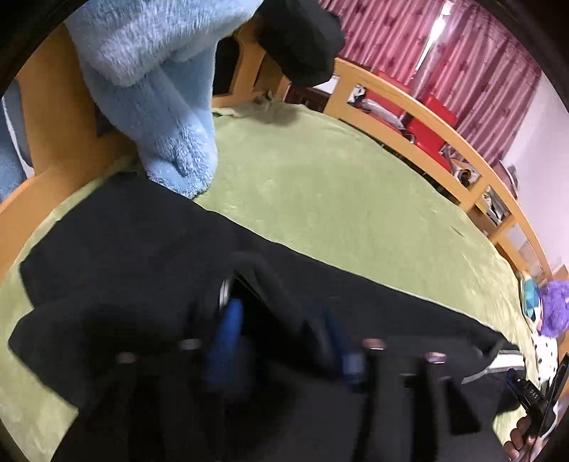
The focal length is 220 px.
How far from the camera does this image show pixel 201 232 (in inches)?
8.47

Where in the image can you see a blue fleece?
(160, 89)

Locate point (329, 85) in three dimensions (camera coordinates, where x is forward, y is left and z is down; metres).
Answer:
(1.210, -0.344, -1.141)

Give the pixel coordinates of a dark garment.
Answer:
[302,38]

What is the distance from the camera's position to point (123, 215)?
0.186 m

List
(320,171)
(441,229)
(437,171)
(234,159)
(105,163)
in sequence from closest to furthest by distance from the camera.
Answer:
(105,163), (234,159), (320,171), (441,229), (437,171)

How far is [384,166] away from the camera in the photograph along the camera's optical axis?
22.37 inches

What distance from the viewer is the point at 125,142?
248 mm

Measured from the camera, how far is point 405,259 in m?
0.338

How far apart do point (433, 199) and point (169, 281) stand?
2.429ft

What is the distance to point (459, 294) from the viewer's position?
0.342 meters

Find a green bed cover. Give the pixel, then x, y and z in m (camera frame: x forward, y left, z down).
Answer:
[320, 185], at (0.385, -0.071, -0.112)

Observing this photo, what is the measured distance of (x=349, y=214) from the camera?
35.6cm

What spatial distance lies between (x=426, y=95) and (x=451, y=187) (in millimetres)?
1363

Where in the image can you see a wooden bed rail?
[444, 141]

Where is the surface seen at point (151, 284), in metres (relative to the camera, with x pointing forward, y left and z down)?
(0.165, 0.113, 0.033)

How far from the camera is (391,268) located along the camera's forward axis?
30.8cm

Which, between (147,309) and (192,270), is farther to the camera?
(192,270)

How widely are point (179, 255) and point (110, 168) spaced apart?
19.8 centimetres

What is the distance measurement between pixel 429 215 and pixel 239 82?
0.638m

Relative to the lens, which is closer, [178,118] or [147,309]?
[147,309]
